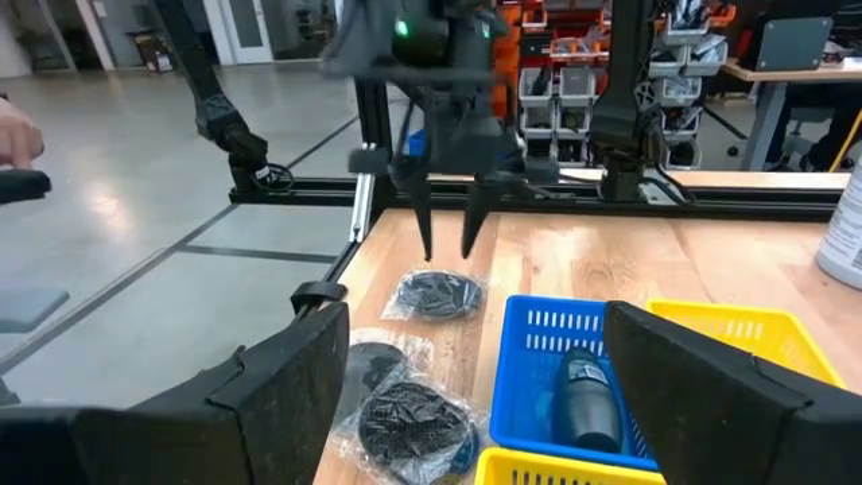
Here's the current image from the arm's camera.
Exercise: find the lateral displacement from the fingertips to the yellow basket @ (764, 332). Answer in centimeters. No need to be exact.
right: 26 centimeters
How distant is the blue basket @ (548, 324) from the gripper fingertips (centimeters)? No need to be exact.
approximately 30 centimeters
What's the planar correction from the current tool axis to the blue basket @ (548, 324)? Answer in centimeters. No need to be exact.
right: 9 centimeters / down: 15 centimeters
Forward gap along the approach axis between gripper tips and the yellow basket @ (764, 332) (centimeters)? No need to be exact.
approximately 21 centimeters
